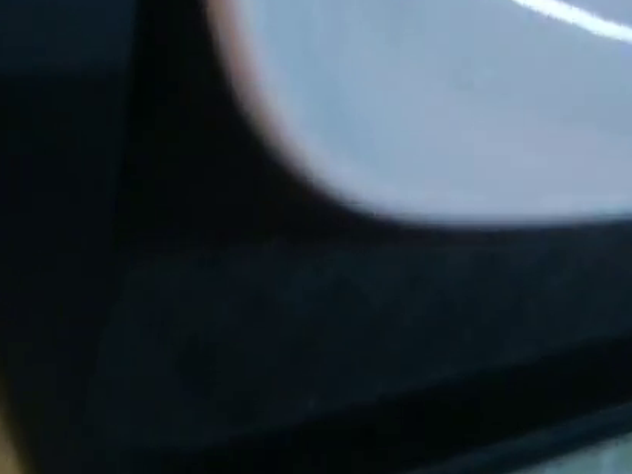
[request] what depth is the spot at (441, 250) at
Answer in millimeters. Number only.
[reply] 200
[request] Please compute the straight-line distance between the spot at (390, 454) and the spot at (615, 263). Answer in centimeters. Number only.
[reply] 6
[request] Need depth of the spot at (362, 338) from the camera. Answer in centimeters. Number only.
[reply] 19
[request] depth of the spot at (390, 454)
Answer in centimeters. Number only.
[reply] 19
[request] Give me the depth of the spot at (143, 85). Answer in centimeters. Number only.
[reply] 13
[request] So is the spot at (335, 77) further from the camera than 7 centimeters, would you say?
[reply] Yes
